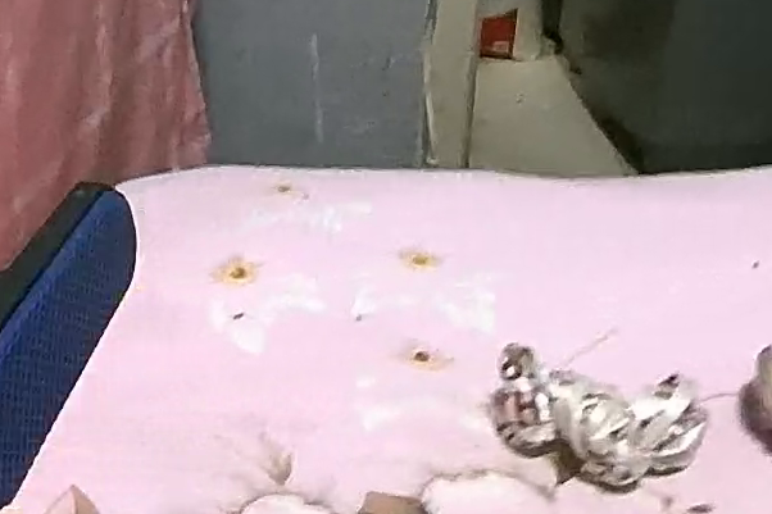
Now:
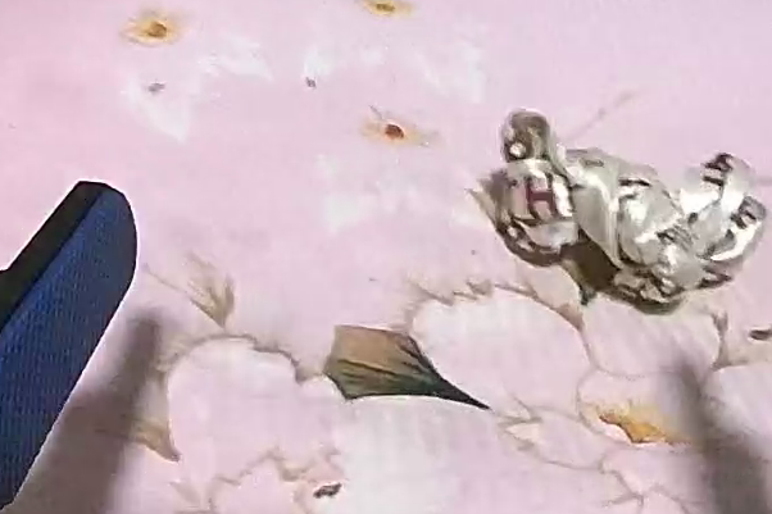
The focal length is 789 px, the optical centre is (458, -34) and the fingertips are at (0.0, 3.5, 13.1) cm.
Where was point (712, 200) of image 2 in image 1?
[660, 409]
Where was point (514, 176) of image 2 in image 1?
[508, 391]
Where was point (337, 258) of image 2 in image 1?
[371, 445]
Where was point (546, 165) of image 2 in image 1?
[532, 383]
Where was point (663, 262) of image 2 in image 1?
[614, 453]
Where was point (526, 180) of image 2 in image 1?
[516, 393]
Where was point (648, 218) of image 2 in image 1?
[603, 422]
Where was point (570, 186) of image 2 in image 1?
[549, 398]
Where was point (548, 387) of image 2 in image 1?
out of view
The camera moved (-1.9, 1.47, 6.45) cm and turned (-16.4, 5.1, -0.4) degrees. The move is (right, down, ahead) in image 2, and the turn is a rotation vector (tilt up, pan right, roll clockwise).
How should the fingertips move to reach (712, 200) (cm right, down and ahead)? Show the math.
In image 1: (660, 409)
Lens distortion: too large to triangulate
Depth ≈ 17.0 cm
Right of the camera ≈ 5.9 cm
Down from the camera ≈ 5.4 cm
From the fingertips = (right, down, depth) - fingertips = (5.9, 5.4, 17.0) - (0.0, 3.5, 13.1) = (5.9, 1.9, 3.9) cm
Between the fingers? no
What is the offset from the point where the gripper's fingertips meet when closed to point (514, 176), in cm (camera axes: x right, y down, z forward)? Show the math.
In image 1: (508, 391)
Lens distortion: large, but it mostly cancels out here
Without the rotation = (508, 391) rotated by (16.4, -5.1, 0.4) degrees = (434, 132)
Disparity in x = 434 - 514 = -80 px
Pixels from centre = 434 - 458 = -24 px
Depth = (focal length * move right - pixels from centre * move ahead) / disparity = (789 * (-1.9) - (-24) * 6.45) / (-80) = (-1499.1 - (-154.8)) / (-80) = -1344.3 / (-80) = 16.8 cm
Right of the camera = (x - centre x) * depth / focal length = (514 - 458) * 16.8 / 789 = 1.2 cm
Down from the camera = (y - centre y) * depth / focal length = (176 - (-34)) * 16.8 / 789 = 4.5 cm
From the fingertips = (right, down, depth) - fingertips = (1.2, 4.5, 16.8) - (0.0, 3.5, 13.1) = (1.2, 1.0, 3.7) cm
Between the fingers? no
